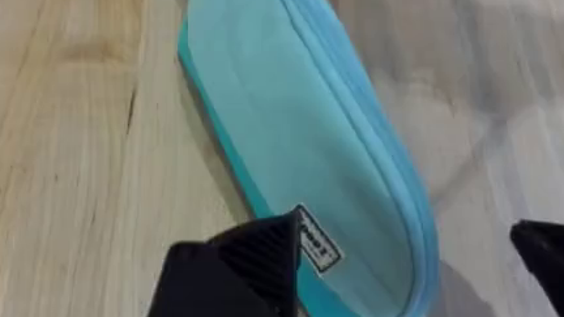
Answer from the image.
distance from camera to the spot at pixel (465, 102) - 329 millimetres.
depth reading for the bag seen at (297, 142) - 221 millimetres.
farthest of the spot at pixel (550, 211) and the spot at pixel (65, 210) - The spot at pixel (550, 211).
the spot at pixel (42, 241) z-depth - 245 millimetres.
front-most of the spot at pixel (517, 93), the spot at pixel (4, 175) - The spot at pixel (4, 175).
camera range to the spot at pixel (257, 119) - 240 millimetres.
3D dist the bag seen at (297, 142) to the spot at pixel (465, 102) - 165 millimetres.
